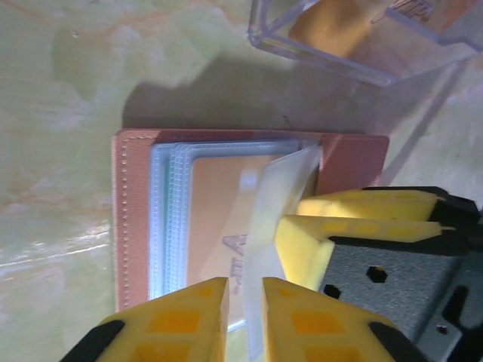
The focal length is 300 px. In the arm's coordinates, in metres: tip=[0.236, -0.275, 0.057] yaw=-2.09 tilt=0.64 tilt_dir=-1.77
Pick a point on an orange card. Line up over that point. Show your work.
Orange card: pixel (219, 226)
Going straight down, the gripper lands at: (200, 234)
Error right in the image ~ 0.009 m
Error up in the image ~ 0.000 m
Image right, in the arm's axes = (cos(yaw), sin(yaw)) = (cos(-2.09), sin(-2.09)) = (-0.496, -0.868)
Image up, in the arm's axes = (-sin(yaw), cos(yaw)) = (0.868, -0.496)
Move = error right * image right + error up * image up = 0.009 * (-0.496, -0.868) + 0.000 * (0.868, -0.496) = (-0.004, -0.008) m
Target = tip + move = (0.236, -0.275) + (-0.004, -0.008) = (0.232, -0.283) m
Length of the move = sqrt((-0.004)**2 + (-0.008)**2) = 0.009 m
Lined up before the move (within 0.02 m)? 0.009 < 0.02, so yes
